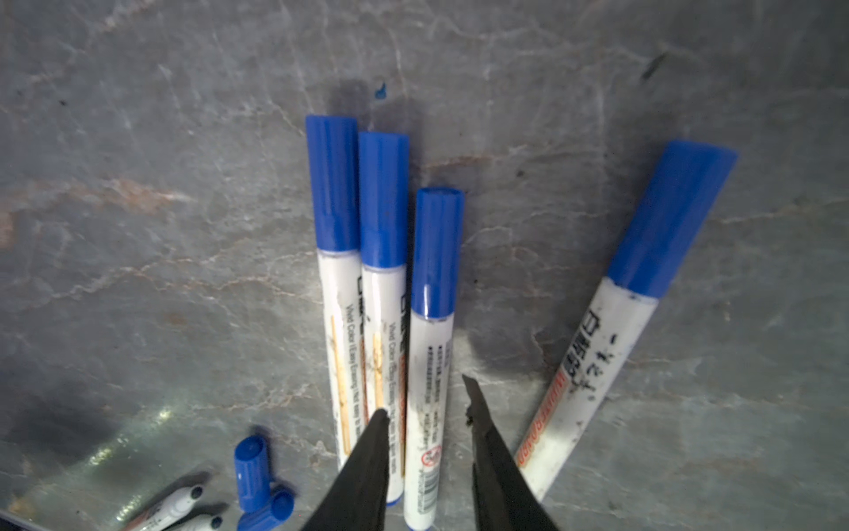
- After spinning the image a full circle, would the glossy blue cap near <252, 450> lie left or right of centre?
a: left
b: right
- a: left
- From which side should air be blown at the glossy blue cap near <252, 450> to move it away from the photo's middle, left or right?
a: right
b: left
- a: right
